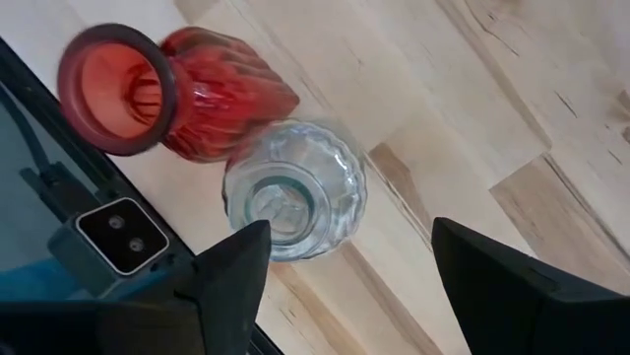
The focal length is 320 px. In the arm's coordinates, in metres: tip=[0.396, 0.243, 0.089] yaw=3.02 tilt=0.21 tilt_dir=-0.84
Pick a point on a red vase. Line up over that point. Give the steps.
Red vase: pixel (168, 94)
Where the gripper would land: (353, 223)
Error right in the picture ≈ -0.053 m
Error up in the picture ≈ 0.045 m
Picture right, in the arm's axes = (cos(yaw), sin(yaw)) = (cos(3.02), sin(3.02)) = (-0.993, 0.121)
Picture up, in the arm's axes = (-sin(yaw), cos(yaw)) = (-0.121, -0.993)
Move = error right × picture right + error up × picture up = -0.053 × (-0.993, 0.121) + 0.045 × (-0.121, -0.993) = (0.047, -0.051) m
Goal = tip + move = (0.396, 0.243) + (0.047, -0.051) = (0.443, 0.192) m
Distance to move = √(0.047² + (-0.051)²) = 0.069 m
Lined up to begin with (within 0.02 m)? 0.069 ≥ 0.02, so no
